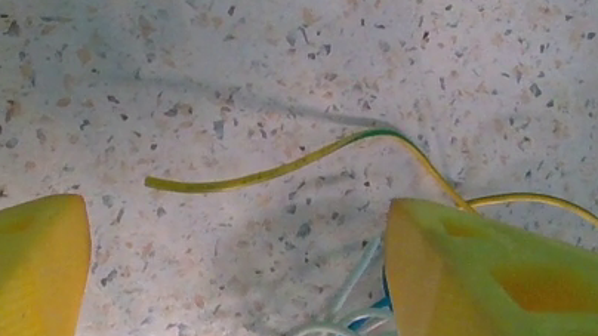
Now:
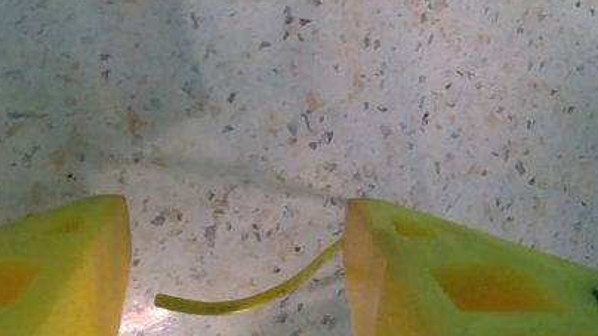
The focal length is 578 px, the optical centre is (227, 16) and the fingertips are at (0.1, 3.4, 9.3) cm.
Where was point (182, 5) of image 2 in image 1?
out of view
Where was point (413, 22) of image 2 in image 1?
out of view
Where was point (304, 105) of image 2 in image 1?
[300, 20]
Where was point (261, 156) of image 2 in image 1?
[262, 62]
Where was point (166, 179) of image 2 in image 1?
[177, 78]
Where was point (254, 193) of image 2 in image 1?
[258, 95]
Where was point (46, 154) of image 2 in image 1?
[74, 51]
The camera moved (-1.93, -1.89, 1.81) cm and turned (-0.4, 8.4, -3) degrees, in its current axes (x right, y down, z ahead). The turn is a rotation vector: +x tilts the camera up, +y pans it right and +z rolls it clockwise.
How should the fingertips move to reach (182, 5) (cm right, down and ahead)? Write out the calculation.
Match in image 1: out of view, so can't triangulate
Depth by eye ≈ 10.7 cm
Right of the camera = (x - centre x) * depth / focal length = (182 - 227) * 10.7 / 578 = -0.8 cm
Down from the camera = (y - centre y) * depth / focal length = (5 - 16) * 10.7 / 578 = -0.2 cm
From the fingertips = (right, down, depth) - fingertips = (-0.8, -0.2, 10.7) - (0.1, 3.4, 9.3) = (-0.9, -3.6, 1.4) cm
Between the fingers? no
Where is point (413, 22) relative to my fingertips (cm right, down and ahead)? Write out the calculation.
Match in image 1: out of view, so can't triangulate
Depth by eye ≈ 13.8 cm
Right of the camera = (x - centre x) * depth / focal length = (413 - 227) * 13.8 / 578 = 4.4 cm
Down from the camera = (y - centre y) * depth / focal length = (22 - 16) * 13.8 / 578 = 0.1 cm
From the fingertips = (right, down, depth) - fingertips = (4.4, 0.1, 13.8) - (0.1, 3.4, 9.3) = (4.3, -3.3, 4.5) cm
Between the fingers? no
